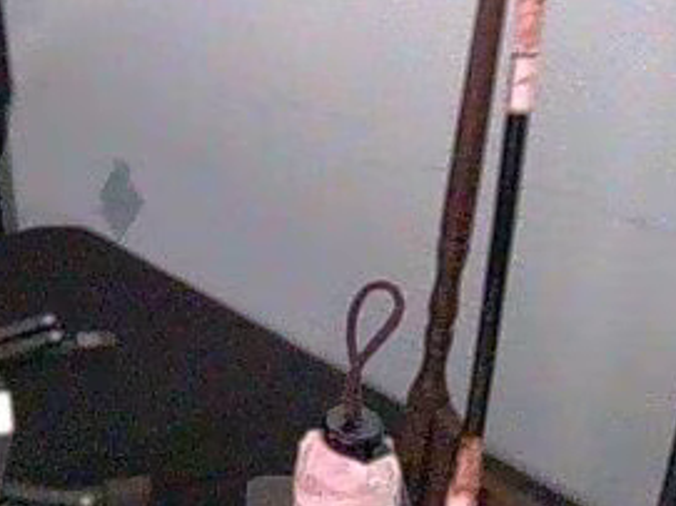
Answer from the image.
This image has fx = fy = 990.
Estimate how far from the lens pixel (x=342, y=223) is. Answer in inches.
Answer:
26.9 inches
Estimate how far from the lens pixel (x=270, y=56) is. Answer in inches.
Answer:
27.2 inches
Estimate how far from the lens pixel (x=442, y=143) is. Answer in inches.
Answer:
23.7 inches
